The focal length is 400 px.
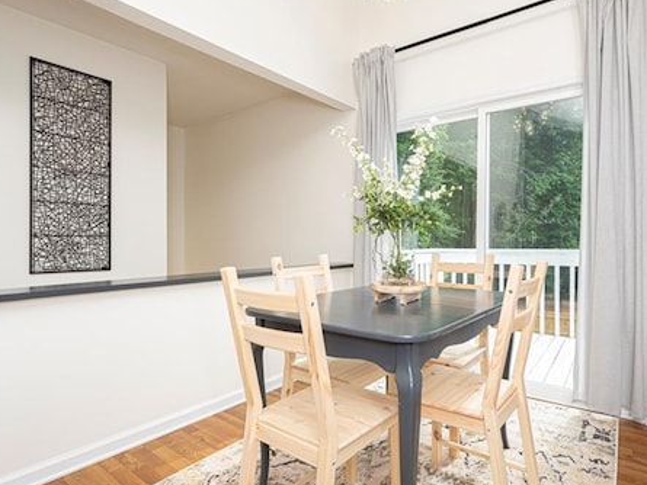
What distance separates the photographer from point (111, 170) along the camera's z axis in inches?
126

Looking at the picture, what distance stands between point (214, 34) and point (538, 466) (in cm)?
285

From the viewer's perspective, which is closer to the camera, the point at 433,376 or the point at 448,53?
the point at 433,376

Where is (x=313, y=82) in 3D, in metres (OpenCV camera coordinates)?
(-0.06, -1.23, 3.12)

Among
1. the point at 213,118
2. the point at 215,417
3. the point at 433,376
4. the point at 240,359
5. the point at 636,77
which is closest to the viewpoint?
the point at 240,359

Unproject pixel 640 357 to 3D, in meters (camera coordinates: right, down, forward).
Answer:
(1.74, 0.63, 1.99)

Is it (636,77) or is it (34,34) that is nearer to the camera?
(636,77)

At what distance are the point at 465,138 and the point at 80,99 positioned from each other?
275 cm

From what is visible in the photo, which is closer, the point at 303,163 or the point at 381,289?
the point at 381,289

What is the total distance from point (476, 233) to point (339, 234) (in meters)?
1.25

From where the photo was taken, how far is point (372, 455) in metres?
1.93

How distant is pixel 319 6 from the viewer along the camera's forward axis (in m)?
3.20

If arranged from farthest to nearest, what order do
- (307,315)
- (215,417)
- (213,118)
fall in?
1. (213,118)
2. (215,417)
3. (307,315)

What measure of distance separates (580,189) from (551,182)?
7.6 inches

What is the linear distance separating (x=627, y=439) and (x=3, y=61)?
4177mm

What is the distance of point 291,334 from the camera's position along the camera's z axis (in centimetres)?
120

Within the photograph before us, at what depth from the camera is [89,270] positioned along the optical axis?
311 centimetres

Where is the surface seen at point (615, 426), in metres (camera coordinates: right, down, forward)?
(1.62, 1.02, 2.02)

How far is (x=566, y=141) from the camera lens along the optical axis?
242 cm

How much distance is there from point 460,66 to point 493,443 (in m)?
2.60

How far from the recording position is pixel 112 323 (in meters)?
2.15

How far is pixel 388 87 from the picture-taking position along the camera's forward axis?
3.22 m

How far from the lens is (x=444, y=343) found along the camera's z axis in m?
1.35
